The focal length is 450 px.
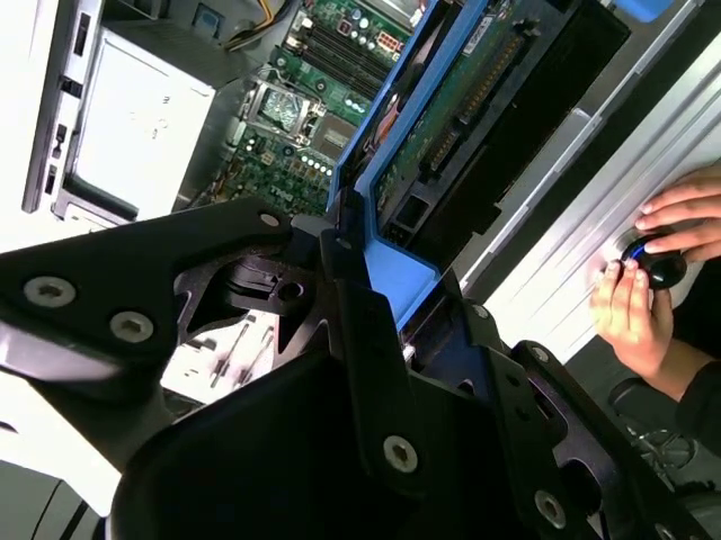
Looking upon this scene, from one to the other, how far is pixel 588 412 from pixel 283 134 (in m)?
0.413

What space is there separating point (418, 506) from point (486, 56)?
0.350 feet

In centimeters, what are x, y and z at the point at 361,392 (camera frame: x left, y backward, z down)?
(0.0, -7.3, 2.0)

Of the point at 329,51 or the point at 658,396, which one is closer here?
the point at 329,51

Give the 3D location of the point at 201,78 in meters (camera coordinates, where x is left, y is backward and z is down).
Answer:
(0.111, -0.310, -0.133)

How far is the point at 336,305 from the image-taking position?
3.63 inches

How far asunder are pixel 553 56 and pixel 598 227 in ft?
1.570

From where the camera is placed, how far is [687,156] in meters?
0.474

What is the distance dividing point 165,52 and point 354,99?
7.34 inches

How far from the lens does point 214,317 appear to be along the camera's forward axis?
0.101 m

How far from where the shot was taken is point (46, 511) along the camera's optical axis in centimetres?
109.1

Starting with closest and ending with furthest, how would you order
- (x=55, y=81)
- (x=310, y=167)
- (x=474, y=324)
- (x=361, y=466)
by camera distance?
(x=361, y=466) < (x=474, y=324) < (x=55, y=81) < (x=310, y=167)

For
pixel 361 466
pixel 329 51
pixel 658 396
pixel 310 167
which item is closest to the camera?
pixel 361 466

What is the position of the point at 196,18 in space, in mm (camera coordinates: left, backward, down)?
(154, -418, -236)

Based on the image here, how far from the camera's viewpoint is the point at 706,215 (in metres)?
0.460

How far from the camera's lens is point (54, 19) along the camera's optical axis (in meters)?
0.273

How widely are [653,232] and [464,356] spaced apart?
0.503 metres

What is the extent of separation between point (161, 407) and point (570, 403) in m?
0.091

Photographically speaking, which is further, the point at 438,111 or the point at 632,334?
the point at 632,334

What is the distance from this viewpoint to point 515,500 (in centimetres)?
6.9

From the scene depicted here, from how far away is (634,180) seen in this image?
490mm

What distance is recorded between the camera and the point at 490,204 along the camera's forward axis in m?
0.125
